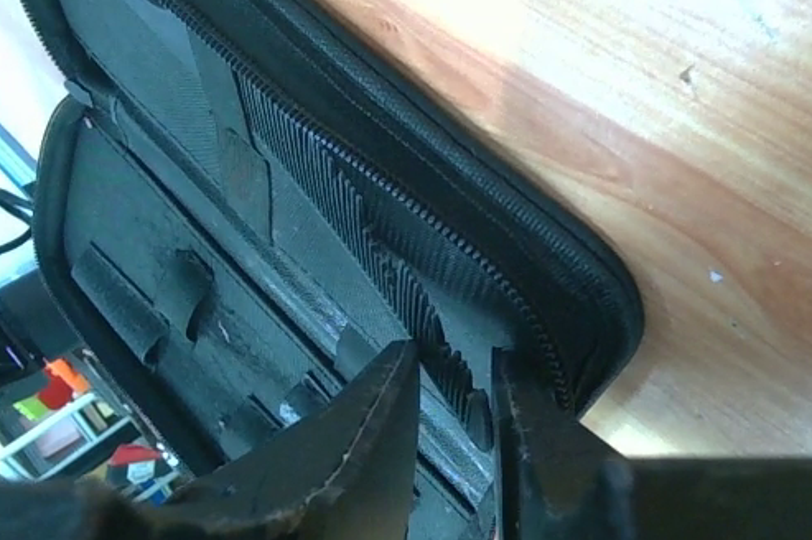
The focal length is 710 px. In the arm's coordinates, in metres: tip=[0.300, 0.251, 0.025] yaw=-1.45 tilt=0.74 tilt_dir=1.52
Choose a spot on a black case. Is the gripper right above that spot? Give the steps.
Black case: pixel (282, 223)
Where the gripper would land: (456, 356)
Gap right in the image ~ -0.067 m
Gap up in the image ~ -0.002 m
Image right, in the arm's axes = (cos(yaw), sin(yaw)) = (cos(-1.45), sin(-1.45)) = (0.121, -0.993)
Image up, in the arm's axes = (-sin(yaw), cos(yaw)) = (0.993, 0.121)
Move = gap right * image right + gap up * image up = -0.067 * (0.121, -0.993) + (-0.002) * (0.993, 0.121) = (-0.010, 0.066) m
New position = tip + move = (0.300, 0.251) + (-0.010, 0.066) = (0.290, 0.317) m
Length of the move = sqrt((-0.010)**2 + 0.066**2) = 0.067 m
Lined up (within 0.02 m)? 0.067 >= 0.02, so no
